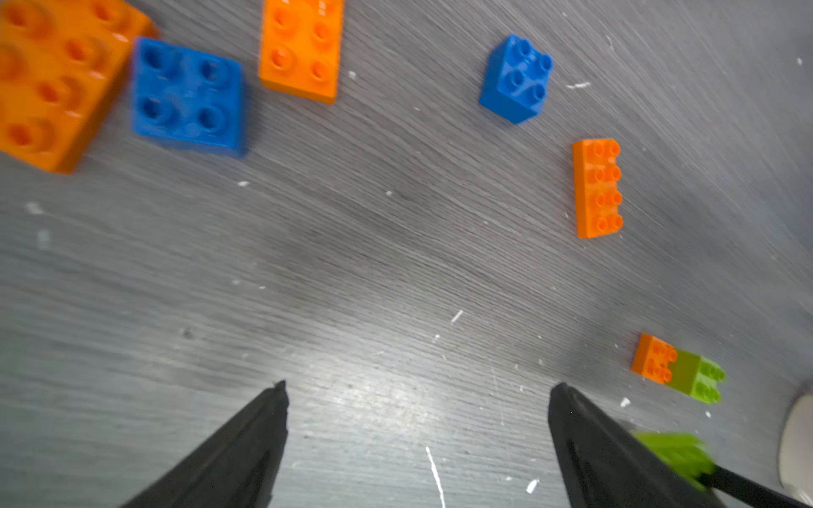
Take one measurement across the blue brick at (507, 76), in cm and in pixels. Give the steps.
Physical size ≈ 3.6 cm
Opposite edges: (486, 69), (546, 89)
Apparent size = √((546 − 486)² + (89 − 69)²) = 63 px
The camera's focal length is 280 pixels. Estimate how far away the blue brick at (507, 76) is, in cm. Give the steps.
Distance from the camera = focal length × physical size ÷ apparent size = 280 × 3.6 ÷ 63 = 16.0 cm
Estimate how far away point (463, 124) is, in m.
0.168
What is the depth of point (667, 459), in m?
0.152
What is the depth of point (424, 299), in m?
0.164
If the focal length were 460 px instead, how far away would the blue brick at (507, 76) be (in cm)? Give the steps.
Distance from the camera = focal length × physical size ÷ apparent size = 460 × 3.6 ÷ 63 = 26.3 cm
